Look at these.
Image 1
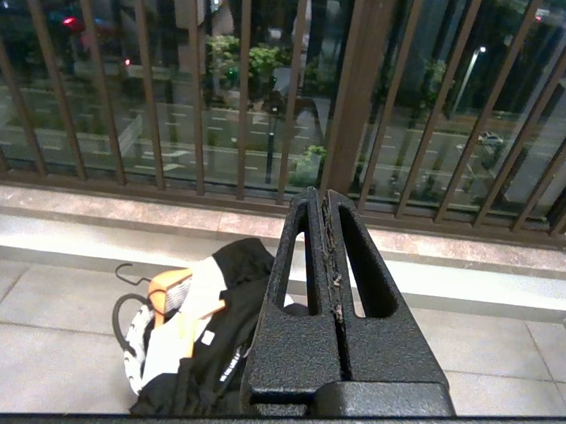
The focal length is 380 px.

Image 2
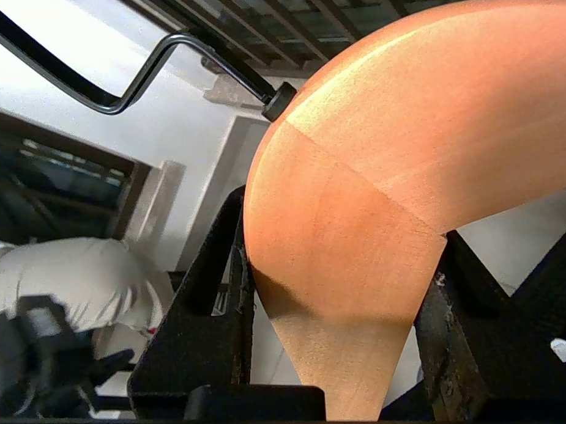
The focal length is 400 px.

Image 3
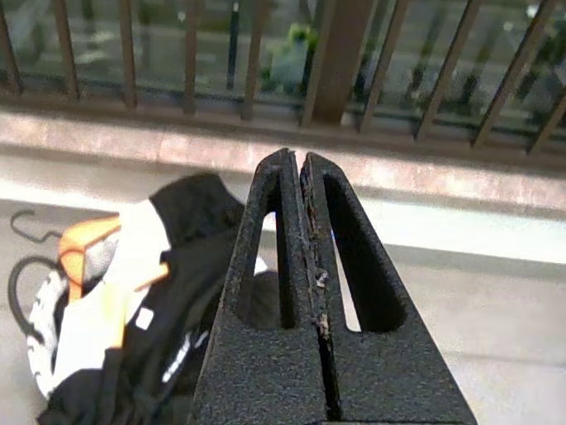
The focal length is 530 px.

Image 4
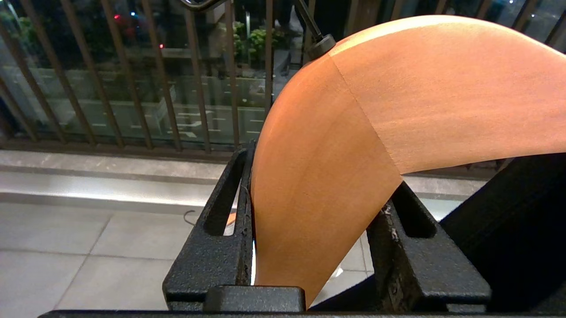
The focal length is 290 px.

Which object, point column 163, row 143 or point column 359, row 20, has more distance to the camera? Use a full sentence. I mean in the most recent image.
Comparing how far point column 163, row 143 and point column 359, row 20 are from the camera, the farther is point column 163, row 143.
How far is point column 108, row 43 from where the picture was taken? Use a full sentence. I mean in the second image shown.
Looking through the camera, point column 108, row 43 is about 45.7 inches away.
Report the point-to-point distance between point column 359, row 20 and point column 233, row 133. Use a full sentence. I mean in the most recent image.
Measured in 3D, the distance from point column 359, row 20 to point column 233, row 133 is 25.3 inches.
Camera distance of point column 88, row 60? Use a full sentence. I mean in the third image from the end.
From the lens, point column 88, row 60 is about 46.6 inches away.
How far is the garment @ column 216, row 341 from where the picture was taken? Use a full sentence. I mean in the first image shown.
In camera coordinates, the garment @ column 216, row 341 has a depth of 31.9 inches.
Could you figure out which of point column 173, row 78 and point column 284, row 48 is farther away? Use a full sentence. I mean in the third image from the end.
Comparing point column 284, row 48 and point column 173, row 78, the more distant object is point column 173, row 78.
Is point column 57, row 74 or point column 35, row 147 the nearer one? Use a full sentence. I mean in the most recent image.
In the comparison between point column 57, row 74 and point column 35, row 147, the closer to the camera is point column 57, row 74.
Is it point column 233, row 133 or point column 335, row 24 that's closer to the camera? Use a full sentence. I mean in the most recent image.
Of point column 233, row 133 and point column 335, row 24, the one in front from the camera's view is point column 335, row 24.
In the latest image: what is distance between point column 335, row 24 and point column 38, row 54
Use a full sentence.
The Euclidean distance from point column 335, row 24 to point column 38, row 54 measures 41.0 inches.
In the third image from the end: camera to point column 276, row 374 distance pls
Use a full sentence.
Point column 276, row 374 appears at a camera distance of 48.6 inches.
